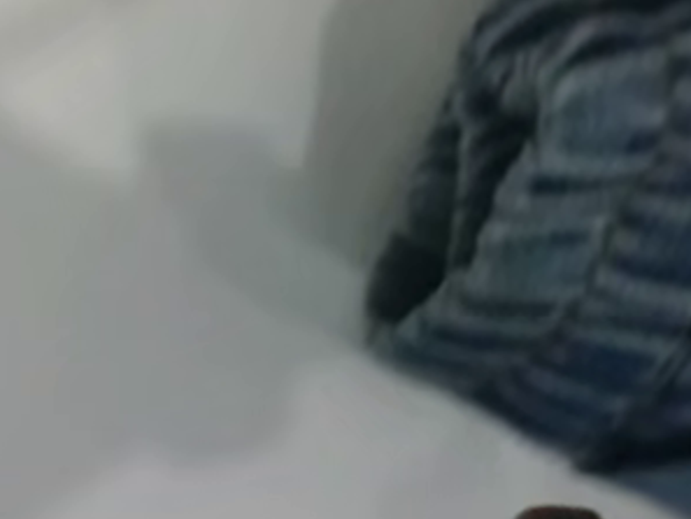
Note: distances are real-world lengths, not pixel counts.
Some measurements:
How far does the point at (257, 26) sit from the point at (389, 70)?
=> 1 inch
How far does the point at (194, 506) sit from the point at (180, 357)?
=> 1 inch
Camera distance of the point at (396, 236)?
=> 10 inches
How far does the camera sit from the point at (394, 413)?
=> 11 inches
Give me the depth of the point at (389, 70).
=> 10 inches
